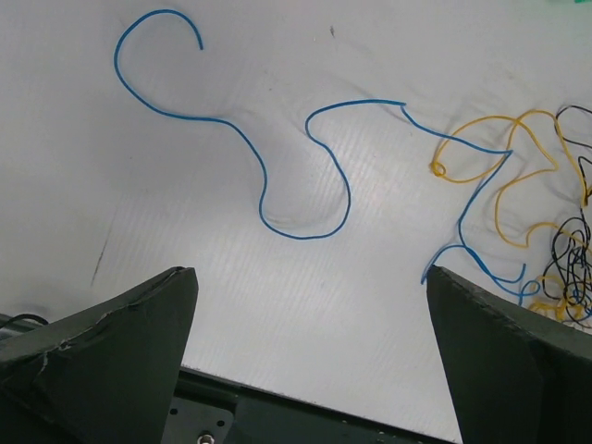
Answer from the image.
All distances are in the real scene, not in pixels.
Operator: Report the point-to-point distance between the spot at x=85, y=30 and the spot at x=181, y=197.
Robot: About 11.5 cm, straight-line.
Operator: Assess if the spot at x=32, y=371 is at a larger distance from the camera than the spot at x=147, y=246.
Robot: nope
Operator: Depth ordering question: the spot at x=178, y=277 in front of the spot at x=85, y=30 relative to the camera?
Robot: yep
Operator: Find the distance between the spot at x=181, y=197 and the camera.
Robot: Depth: 28.0 cm.
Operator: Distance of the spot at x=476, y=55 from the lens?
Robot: 27.3 cm from the camera.
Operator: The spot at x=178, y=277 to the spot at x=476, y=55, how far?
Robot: Roughly 25.4 cm in a straight line.
